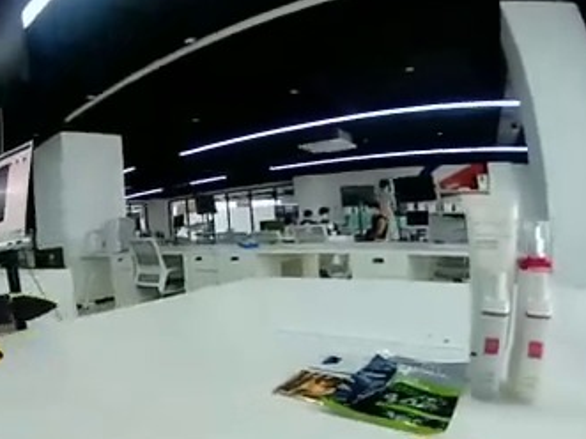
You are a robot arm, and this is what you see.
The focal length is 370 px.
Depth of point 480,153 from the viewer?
5.033 m
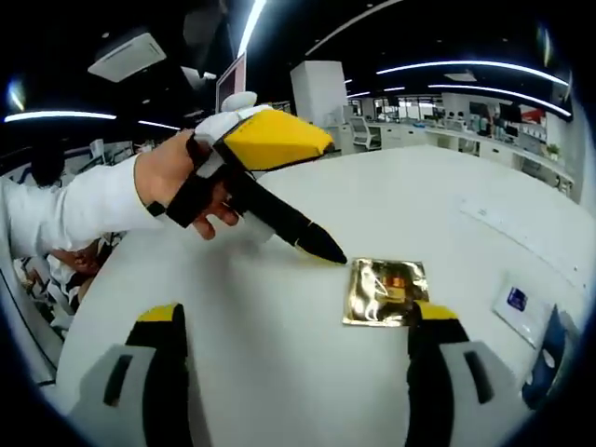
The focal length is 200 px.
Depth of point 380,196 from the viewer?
0.280 m
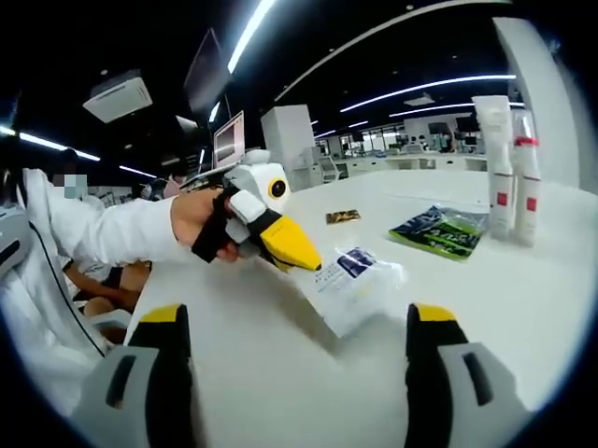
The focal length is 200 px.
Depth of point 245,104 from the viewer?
3.871 m
